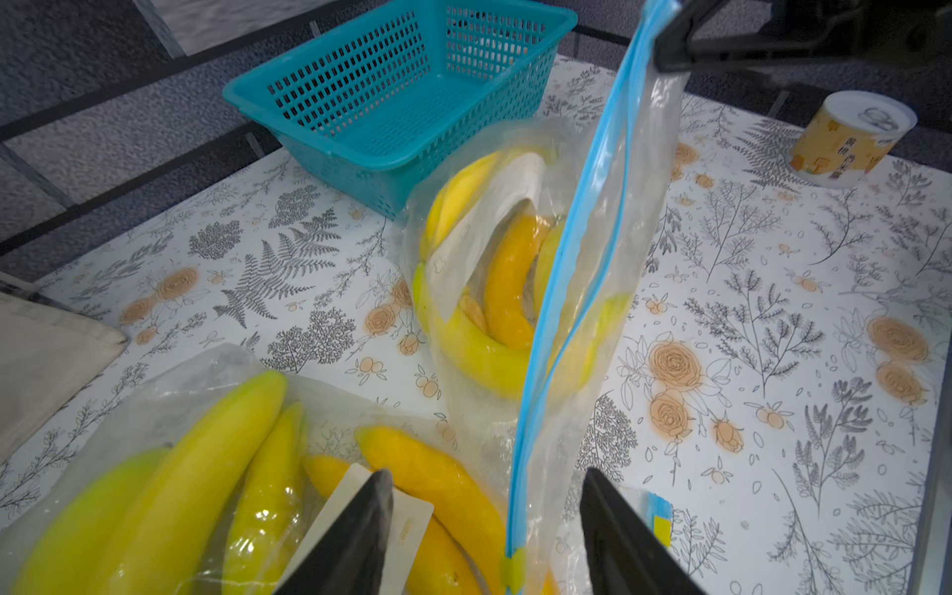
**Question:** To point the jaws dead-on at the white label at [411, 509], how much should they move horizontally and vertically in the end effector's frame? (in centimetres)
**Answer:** Left 3.6 cm, then down 8.3 cm

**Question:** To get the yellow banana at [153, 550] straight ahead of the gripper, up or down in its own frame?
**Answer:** Down

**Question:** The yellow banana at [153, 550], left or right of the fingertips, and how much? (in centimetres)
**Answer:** Left 14.3 cm

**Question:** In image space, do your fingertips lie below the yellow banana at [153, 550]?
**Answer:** No

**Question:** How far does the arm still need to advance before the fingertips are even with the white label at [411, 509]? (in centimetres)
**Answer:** 4.5 cm

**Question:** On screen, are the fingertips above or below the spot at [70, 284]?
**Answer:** Below

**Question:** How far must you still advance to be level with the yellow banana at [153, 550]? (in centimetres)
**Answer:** 2.1 cm

